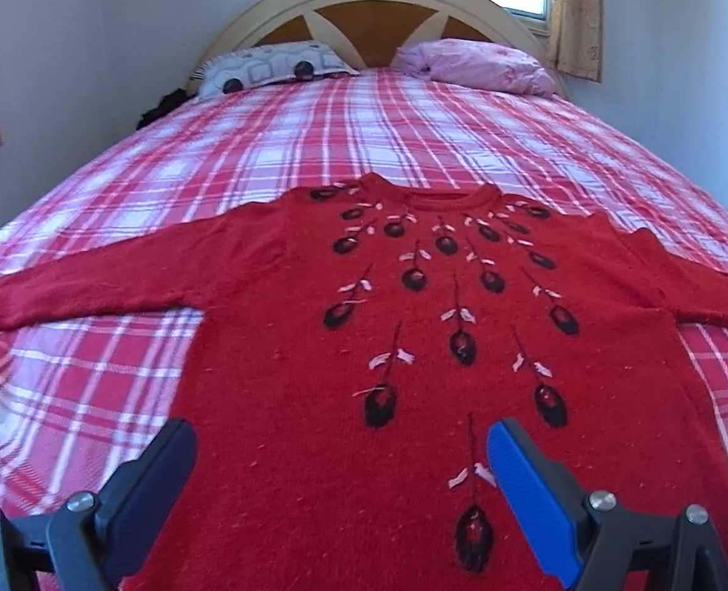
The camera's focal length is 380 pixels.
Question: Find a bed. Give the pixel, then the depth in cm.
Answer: 414,141, 58 cm

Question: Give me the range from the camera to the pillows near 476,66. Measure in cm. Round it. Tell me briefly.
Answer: From the lens, the pillows near 476,66 is about 111 cm away.

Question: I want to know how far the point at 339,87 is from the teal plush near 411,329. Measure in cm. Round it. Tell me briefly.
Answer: I can't see the teal plush here.

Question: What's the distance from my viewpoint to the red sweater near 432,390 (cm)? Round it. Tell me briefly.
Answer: The distance between the lens and the red sweater near 432,390 is 20 cm.

